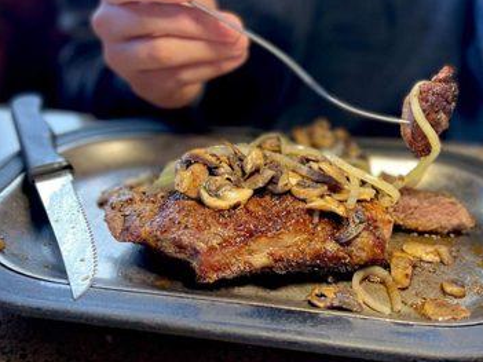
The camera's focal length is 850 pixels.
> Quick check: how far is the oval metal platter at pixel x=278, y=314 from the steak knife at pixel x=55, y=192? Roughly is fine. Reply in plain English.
It's about 6 inches.
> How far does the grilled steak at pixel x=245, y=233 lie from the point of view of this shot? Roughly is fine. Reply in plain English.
Somewhere near 16 inches.
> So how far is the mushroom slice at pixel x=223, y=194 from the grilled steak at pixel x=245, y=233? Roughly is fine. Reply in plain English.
It comes to 1 inch.
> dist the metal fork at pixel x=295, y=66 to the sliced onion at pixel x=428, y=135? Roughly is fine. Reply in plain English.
About 4 inches.
